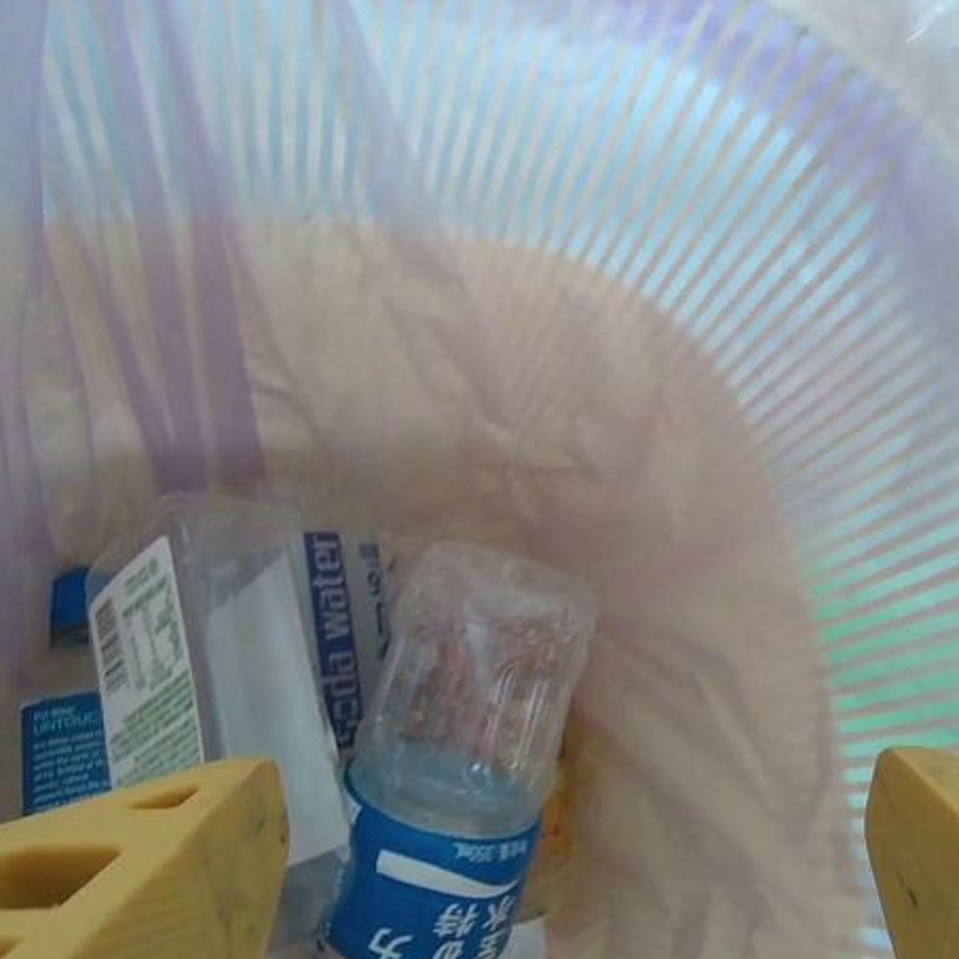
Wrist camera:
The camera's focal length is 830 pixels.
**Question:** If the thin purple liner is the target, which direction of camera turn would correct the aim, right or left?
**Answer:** Left.

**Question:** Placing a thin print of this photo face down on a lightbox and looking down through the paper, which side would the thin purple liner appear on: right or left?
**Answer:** Right.

